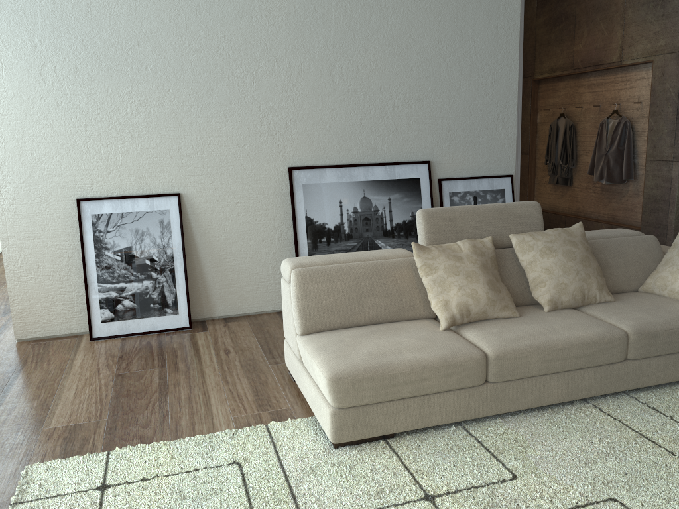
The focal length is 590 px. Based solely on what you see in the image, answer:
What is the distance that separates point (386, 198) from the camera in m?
4.71

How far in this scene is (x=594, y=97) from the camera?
673 centimetres

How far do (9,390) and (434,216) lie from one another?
2.60 m

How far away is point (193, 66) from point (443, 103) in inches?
78.0

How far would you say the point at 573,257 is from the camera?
10.8 ft

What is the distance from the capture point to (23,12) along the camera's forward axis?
381cm

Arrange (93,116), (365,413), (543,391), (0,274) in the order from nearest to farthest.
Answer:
(365,413) → (543,391) → (93,116) → (0,274)

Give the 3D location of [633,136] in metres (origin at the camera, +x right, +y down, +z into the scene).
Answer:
(3.11, -1.25, 6.22)

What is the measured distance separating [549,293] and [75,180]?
3186 millimetres

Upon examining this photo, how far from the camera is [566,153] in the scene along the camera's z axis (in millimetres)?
7178

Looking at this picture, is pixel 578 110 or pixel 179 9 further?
pixel 578 110

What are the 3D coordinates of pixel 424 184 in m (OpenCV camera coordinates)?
(0.70, -0.57, 4.80)

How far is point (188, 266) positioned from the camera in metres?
4.42

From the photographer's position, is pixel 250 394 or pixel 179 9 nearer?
pixel 250 394

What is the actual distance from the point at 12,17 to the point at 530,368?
379cm

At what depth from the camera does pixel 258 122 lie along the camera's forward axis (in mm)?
4370

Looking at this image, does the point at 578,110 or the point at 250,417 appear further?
the point at 578,110

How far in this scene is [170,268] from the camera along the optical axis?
4.27 meters

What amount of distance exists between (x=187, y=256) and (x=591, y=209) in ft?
15.9

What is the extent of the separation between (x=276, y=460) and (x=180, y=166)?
249 cm

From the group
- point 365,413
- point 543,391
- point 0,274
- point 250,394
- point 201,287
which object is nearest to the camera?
point 365,413

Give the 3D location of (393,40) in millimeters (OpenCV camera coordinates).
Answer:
(419, -1657, 4557)

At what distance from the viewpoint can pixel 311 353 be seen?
9.07 ft
